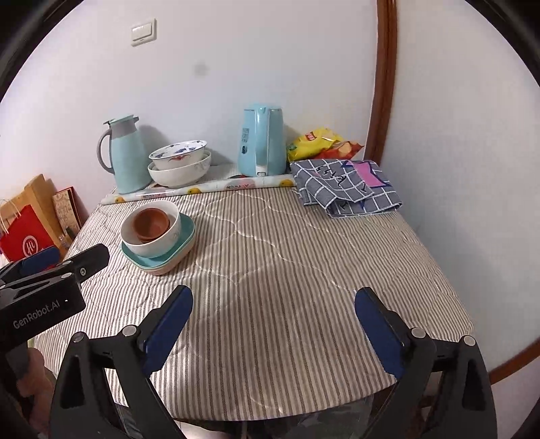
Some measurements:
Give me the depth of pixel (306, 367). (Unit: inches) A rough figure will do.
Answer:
About 9 inches
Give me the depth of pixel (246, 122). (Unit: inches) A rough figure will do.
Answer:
About 20 inches
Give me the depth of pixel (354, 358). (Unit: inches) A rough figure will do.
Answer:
About 9 inches
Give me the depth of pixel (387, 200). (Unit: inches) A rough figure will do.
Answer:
About 19 inches
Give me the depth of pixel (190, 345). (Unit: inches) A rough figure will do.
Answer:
About 9 inches
